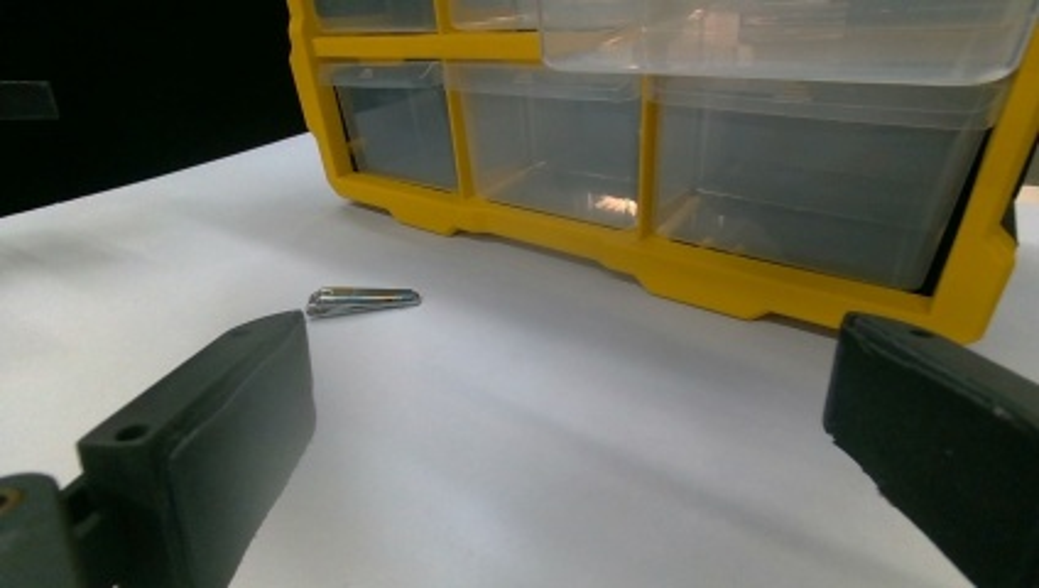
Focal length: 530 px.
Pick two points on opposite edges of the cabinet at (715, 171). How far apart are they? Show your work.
True span ≈ 38.5 cm
Endpoints: (327, 171), (1023, 171)
Span in pixels = 1023 − 327 = 696 px
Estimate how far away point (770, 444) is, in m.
0.182
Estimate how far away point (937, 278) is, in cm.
20.7
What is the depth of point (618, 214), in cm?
27.8
